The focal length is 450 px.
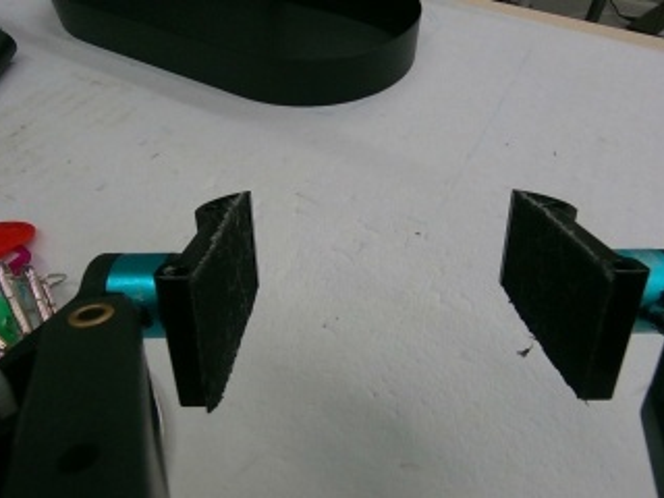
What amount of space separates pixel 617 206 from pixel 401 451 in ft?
0.532

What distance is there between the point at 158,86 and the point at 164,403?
21.4 cm

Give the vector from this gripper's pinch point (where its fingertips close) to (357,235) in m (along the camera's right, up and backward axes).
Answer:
(0.000, 0.013, -0.092)

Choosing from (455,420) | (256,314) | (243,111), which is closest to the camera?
(455,420)

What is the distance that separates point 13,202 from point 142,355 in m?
0.205

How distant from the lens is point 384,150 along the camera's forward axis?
24.4 centimetres

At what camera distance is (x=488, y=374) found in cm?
16.0

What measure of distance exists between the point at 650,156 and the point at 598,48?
0.426ft

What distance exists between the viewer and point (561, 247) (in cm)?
8.6

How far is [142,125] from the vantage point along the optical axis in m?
0.262

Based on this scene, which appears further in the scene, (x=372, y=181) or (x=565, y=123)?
(x=565, y=123)

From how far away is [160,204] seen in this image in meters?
0.218

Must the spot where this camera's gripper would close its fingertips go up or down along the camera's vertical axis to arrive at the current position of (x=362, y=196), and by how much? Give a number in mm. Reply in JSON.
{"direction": "up", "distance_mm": 32}

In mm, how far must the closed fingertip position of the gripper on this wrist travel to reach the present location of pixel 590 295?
48

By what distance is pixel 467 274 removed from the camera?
19.0cm

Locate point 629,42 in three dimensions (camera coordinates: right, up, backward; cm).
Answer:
(23.1, 16.0, -34.0)

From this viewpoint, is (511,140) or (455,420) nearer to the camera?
(455,420)

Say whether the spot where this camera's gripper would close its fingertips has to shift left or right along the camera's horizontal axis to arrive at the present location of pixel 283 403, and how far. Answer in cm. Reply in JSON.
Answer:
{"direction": "left", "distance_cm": 2.8}

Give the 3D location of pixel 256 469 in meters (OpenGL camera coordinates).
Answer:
(-0.023, -0.069, -0.140)

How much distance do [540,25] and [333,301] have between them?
1.003 feet

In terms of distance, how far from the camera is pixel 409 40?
277 millimetres

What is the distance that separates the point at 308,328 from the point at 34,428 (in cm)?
12.5

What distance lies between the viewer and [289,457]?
143 mm

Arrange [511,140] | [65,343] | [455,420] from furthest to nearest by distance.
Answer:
1. [511,140]
2. [455,420]
3. [65,343]

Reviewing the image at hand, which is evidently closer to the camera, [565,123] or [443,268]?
[443,268]

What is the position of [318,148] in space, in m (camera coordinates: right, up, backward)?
(-0.007, 0.055, -0.246)

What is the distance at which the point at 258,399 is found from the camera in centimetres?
15.5
